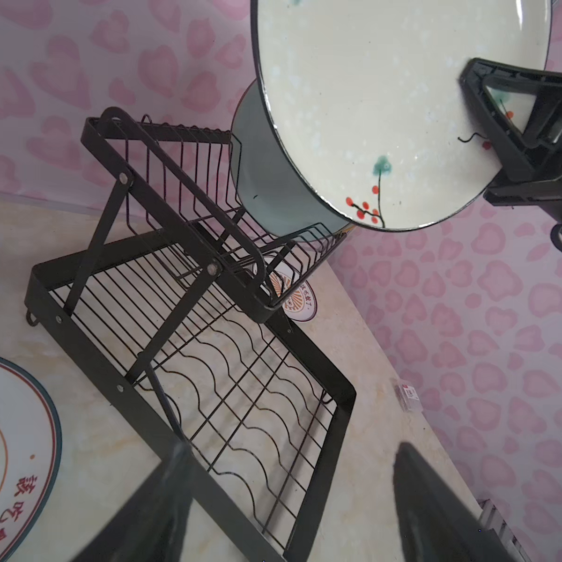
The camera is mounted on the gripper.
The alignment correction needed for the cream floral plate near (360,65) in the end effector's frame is 4 cm to the right and 11 cm up.
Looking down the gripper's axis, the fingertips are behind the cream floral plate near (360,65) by 16 cm.
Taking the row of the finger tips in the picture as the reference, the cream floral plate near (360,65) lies above it.
